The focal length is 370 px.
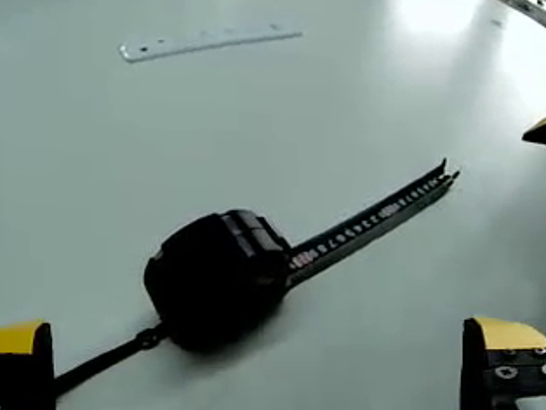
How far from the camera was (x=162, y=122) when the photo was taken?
353mm

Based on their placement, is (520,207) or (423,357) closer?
(423,357)

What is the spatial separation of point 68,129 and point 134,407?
26.9cm

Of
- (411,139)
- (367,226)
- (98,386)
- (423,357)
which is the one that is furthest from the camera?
(411,139)

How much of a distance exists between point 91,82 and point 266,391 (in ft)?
1.223

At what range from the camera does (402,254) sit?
29.3cm

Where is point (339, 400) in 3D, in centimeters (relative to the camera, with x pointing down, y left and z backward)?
(12.8, -4.2, -21.2)

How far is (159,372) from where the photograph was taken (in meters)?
0.208

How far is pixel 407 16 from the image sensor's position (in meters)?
0.708

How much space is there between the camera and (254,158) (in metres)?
0.339

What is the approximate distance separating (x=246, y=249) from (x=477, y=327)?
11.8cm

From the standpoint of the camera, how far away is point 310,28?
56.0 cm

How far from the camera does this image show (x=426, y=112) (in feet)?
1.449

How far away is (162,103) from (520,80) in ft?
2.236

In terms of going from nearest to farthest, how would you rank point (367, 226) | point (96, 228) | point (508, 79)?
point (96, 228), point (367, 226), point (508, 79)

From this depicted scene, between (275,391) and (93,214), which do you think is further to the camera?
(93,214)

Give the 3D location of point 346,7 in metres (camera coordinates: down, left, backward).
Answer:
(-0.399, -0.154, -0.666)

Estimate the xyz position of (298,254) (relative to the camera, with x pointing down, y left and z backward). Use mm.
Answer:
(37, -19, -274)

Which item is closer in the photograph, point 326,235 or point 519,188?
point 326,235

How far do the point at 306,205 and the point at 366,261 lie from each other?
0.069 meters

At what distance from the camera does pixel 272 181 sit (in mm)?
325

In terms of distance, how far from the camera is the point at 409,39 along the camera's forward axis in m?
0.609

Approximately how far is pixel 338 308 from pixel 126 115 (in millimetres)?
275
